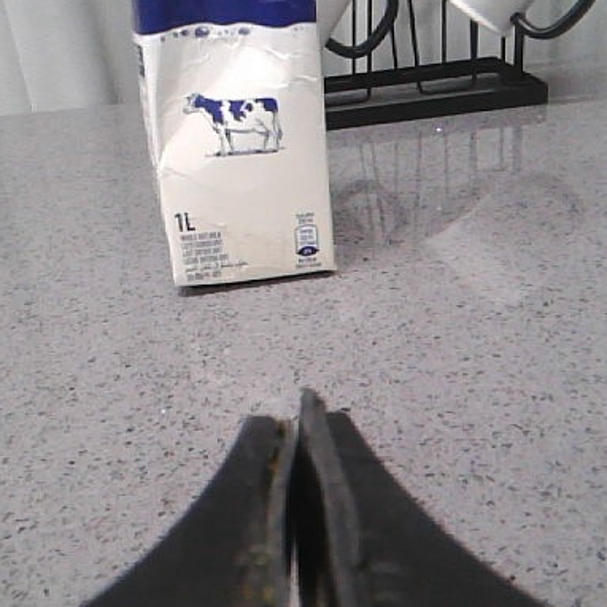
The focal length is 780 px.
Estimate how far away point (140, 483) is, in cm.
23.9
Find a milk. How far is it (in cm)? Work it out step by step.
Pixel: (224, 7)
Opposite edges: (144, 114), (323, 98)
Size in the image = √((323 - 144)² + (114 - 98)²) = 180 px
True size ≈ 7.3 cm
Distance = focal length × true size / size in the image = 780 × 7.3 / 180 = 31.6 cm
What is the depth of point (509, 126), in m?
0.550
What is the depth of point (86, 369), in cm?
30.4
